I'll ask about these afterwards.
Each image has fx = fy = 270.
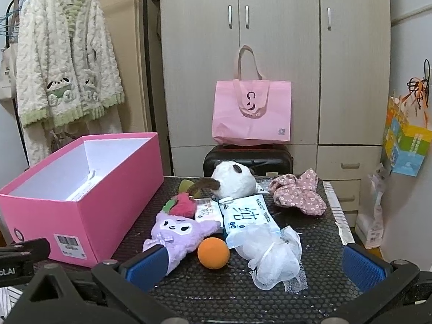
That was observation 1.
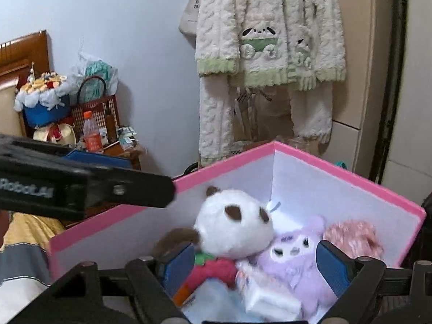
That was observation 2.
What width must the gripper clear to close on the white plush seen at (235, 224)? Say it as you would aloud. three inches
